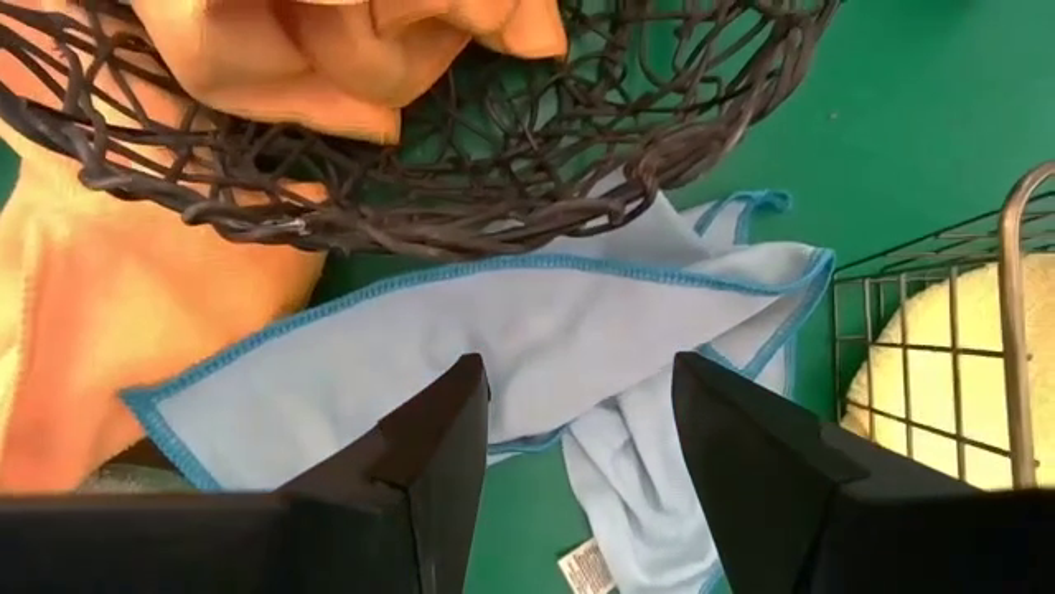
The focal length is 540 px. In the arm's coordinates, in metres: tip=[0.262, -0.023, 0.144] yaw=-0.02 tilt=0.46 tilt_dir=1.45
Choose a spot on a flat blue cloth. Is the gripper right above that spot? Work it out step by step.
Flat blue cloth: pixel (544, 337)
Going straight down, the gripper lands at: (537, 366)
Gap right in the image: about 0.003 m
Gap up in the image: about 0.012 m
Image right, in the arm's axes = (cos(yaw), sin(yaw)) = (cos(-0.02), sin(-0.02)) = (1.000, -0.020)
Image up, in the arm's axes = (-sin(yaw), cos(yaw)) = (0.020, 1.000)
Move = gap right * image right + gap up * image up = 0.003 * (1.000, -0.020) + 0.012 * (0.020, 1.000) = (0.003, 0.012) m
New position = tip + move = (0.262, -0.023) + (0.003, 0.012) = (0.265, -0.011) m
Distance to move = sqrt(0.003^2 + 0.012^2) = 0.012 m
Lined up (within 0.02 m)? 0.012 < 0.02, so yes
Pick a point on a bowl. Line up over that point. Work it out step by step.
Bowl: pixel (431, 157)
Going straight down, the gripper lands at: (537, 366)
Gap right in the image: about -0.050 m
Gap up in the image: about 0.097 m
Image right, in the arm's axes = (cos(yaw), sin(yaw)) = (cos(-0.02), sin(-0.02)) = (1.000, -0.020)
Image up, in the arm's axes = (-sin(yaw), cos(yaw)) = (0.020, 1.000)
Move = gap right * image right + gap up * image up = -0.050 * (1.000, -0.020) + 0.097 * (0.020, 1.000) = (-0.048, 0.098) m
New position = tip + move = (0.262, -0.023) + (-0.048, 0.098) = (0.214, 0.075) m
Distance to move = sqrt((-0.048)^2 + 0.098^2) = 0.109 m
Lined up before the move (within 0.02 m)? 0.109 >= 0.02, so no
